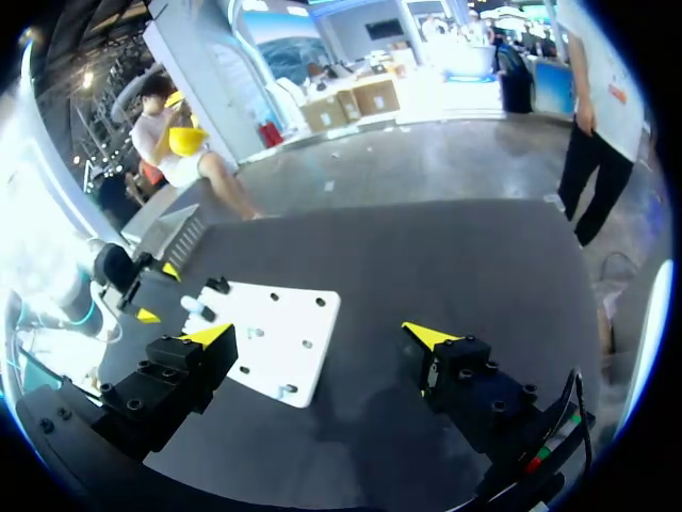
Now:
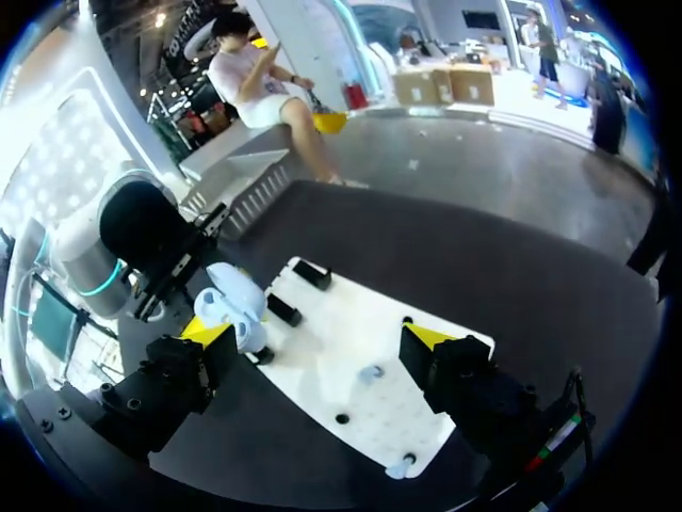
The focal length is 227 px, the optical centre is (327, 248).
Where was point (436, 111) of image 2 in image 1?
[346, 130]
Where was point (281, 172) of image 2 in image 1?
[197, 222]
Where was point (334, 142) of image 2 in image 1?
[252, 184]
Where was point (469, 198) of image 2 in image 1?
[383, 202]
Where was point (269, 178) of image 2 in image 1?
[188, 229]
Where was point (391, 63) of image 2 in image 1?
[300, 94]
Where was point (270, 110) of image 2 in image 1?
[189, 168]
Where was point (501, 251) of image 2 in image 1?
[346, 232]
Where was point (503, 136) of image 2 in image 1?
[412, 134]
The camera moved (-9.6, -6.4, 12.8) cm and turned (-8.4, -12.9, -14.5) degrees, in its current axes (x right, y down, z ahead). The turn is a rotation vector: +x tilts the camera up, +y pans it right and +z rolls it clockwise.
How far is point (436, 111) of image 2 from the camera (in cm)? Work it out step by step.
Match in image 1: (346, 130)
Lens distortion: too large to triangulate
Estimated depth: about 220.8 cm
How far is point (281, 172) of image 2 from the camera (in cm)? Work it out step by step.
Match in image 1: (197, 222)
Lens distortion: too large to triangulate
Estimated depth: about 48.9 cm
